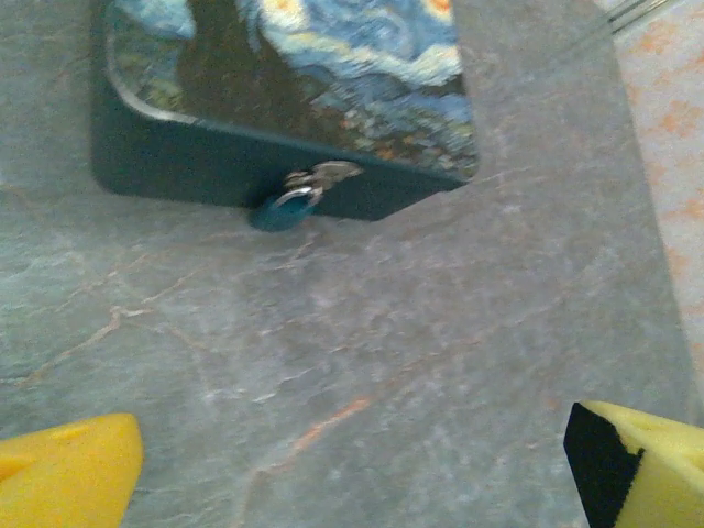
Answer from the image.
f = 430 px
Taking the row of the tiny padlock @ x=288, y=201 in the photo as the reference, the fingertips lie below it.
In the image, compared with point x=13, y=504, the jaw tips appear higher.
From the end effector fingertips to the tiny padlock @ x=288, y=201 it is 0.133 metres.
